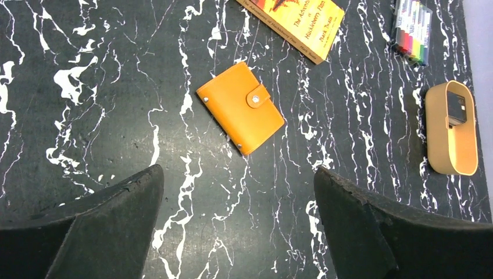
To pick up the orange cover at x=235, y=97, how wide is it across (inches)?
about 4.0 in

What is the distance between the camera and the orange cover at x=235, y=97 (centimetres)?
about 32.2 cm

